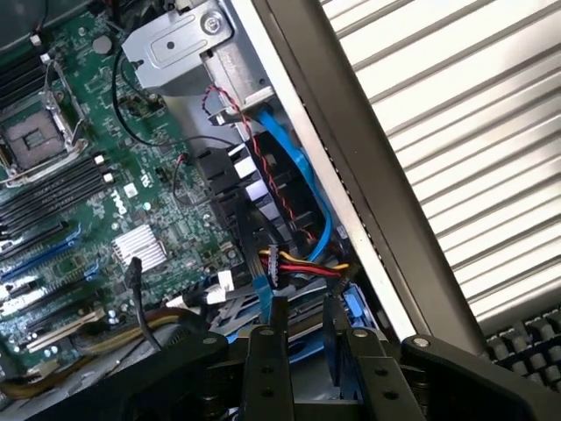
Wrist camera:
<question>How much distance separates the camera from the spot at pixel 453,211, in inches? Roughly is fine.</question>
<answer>15 inches.</answer>
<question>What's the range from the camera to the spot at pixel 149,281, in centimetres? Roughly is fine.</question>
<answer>37 centimetres.</answer>
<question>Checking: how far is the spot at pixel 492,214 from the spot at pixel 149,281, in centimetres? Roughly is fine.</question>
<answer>38 centimetres.</answer>
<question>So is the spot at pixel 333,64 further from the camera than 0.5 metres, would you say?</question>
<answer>Nope.</answer>
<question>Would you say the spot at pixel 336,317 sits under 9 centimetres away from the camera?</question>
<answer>Nope.</answer>
